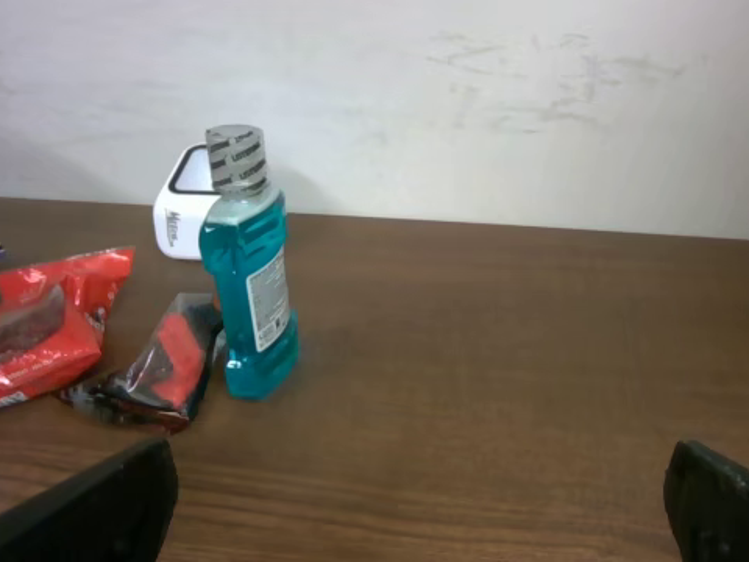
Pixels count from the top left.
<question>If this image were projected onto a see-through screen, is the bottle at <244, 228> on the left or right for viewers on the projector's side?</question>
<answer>left</answer>
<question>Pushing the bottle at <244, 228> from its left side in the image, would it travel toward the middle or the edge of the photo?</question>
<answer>the middle</answer>
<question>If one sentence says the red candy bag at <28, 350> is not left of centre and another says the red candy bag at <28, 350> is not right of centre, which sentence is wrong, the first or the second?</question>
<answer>the first</answer>
